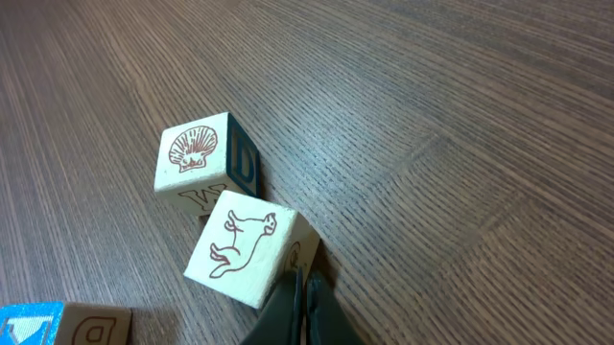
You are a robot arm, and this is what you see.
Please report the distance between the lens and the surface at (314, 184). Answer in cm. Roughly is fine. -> 13 cm
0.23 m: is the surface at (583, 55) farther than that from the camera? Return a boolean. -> False
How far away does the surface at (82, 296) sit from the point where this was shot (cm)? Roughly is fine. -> 14 cm
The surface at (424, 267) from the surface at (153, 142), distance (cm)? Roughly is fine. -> 15 cm
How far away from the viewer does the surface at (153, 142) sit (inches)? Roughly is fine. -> 7 in
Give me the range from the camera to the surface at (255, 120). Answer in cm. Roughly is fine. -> 16 cm
